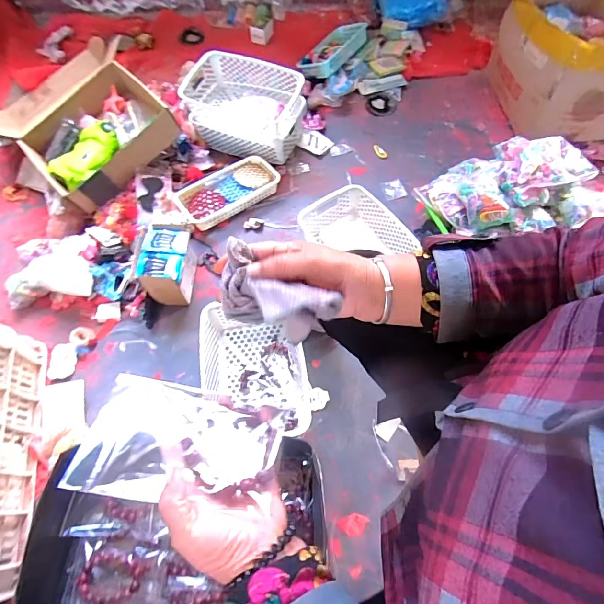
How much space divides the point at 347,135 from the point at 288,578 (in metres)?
1.16

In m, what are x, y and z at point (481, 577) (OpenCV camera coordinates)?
(0.091, 0.139, 0.184)

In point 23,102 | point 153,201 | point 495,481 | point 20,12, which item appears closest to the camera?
point 495,481

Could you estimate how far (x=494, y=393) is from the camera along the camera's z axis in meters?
0.26

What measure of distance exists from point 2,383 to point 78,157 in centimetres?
59.5

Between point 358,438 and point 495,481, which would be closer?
point 495,481

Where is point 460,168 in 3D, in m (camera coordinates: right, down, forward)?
(0.393, -0.326, 0.941)

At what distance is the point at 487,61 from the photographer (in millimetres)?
1334

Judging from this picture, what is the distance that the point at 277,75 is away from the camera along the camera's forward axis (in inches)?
42.43

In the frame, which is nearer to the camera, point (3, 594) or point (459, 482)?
point (459, 482)

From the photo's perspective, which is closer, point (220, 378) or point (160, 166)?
point (220, 378)

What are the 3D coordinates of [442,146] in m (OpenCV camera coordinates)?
(0.433, -0.470, 1.167)

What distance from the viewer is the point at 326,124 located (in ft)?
3.91

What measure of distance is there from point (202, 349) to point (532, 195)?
0.78 metres

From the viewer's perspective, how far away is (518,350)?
0.27 m

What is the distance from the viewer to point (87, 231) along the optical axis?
96.5cm

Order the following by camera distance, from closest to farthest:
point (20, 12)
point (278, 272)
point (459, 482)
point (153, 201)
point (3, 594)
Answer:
point (459, 482)
point (278, 272)
point (3, 594)
point (153, 201)
point (20, 12)

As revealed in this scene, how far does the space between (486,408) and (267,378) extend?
0.60 meters

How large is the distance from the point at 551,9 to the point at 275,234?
106.6cm

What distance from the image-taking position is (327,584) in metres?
0.28

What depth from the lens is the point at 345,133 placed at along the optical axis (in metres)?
1.18

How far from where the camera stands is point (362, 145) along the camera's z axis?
1.16m

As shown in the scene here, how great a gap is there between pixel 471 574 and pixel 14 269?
1.15 meters
